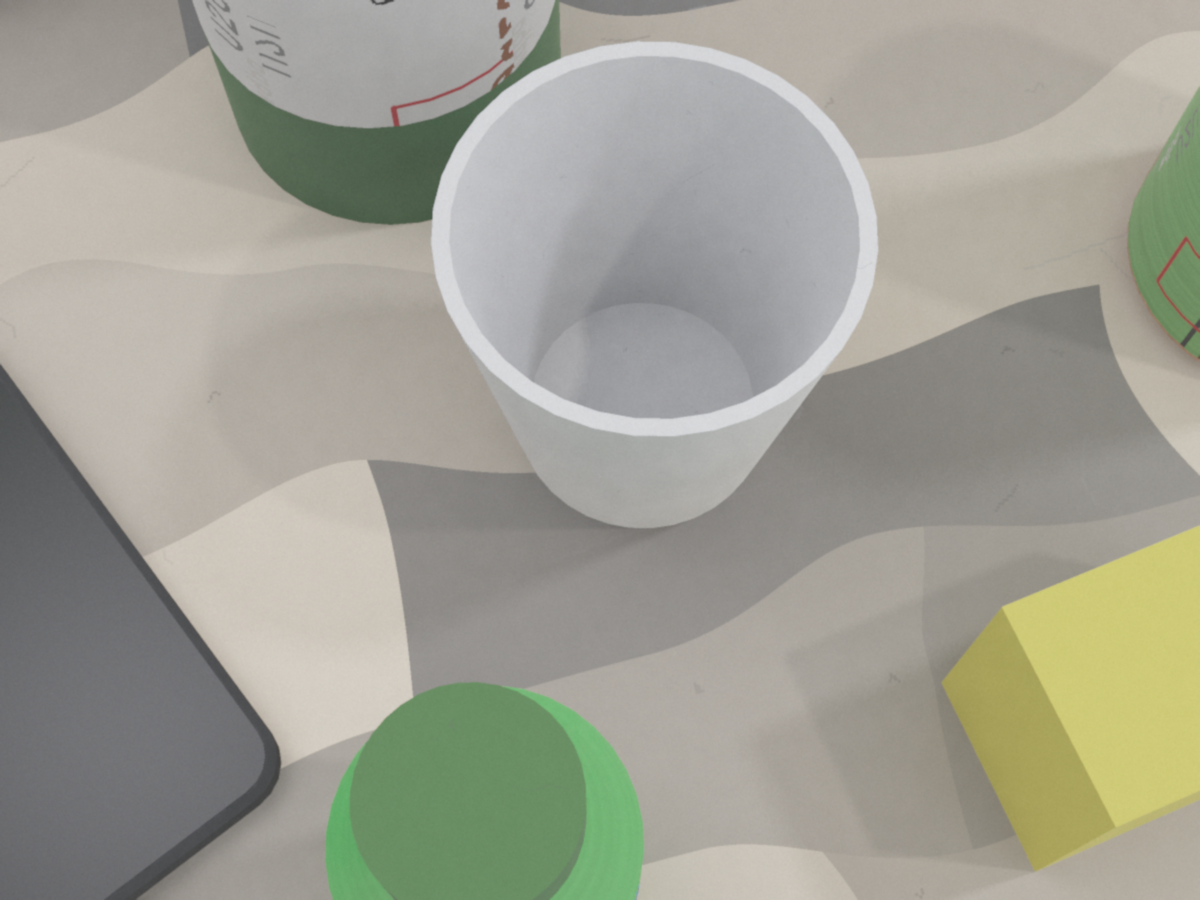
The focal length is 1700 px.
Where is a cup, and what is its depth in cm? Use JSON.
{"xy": [652, 269], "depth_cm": 35.7}
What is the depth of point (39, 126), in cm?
38.8
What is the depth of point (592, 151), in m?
0.321
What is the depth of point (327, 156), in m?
0.355
